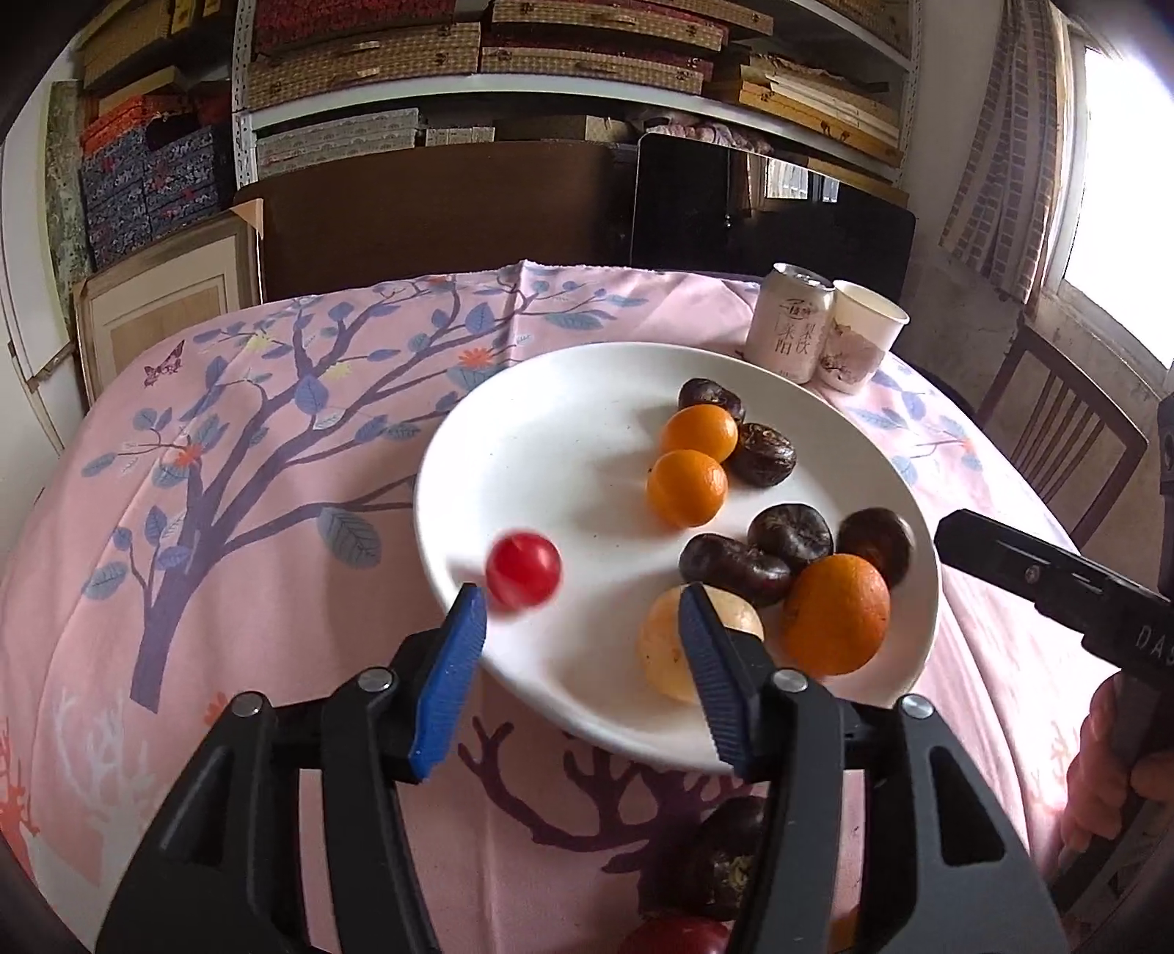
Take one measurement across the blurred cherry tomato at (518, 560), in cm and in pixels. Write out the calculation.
Actual span ≈ 2.9 cm
Edge pixels: (507, 533), (537, 607)
Span in the image = sqrt((537 - 507)^2 + (607 - 533)^2) = 80 px
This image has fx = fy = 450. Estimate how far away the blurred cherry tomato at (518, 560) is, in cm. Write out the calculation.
Depth = focal length * actual span / span in the image = 450 * 2.9 / 80 = 16.3 cm
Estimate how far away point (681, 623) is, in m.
0.116
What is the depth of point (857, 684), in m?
0.144
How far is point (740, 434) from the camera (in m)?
0.240
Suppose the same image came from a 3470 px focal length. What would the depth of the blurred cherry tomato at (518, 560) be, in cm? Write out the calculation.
Depth = focal length * actual span / span in the image = 3470 * 2.9 / 80 = 125.8 cm
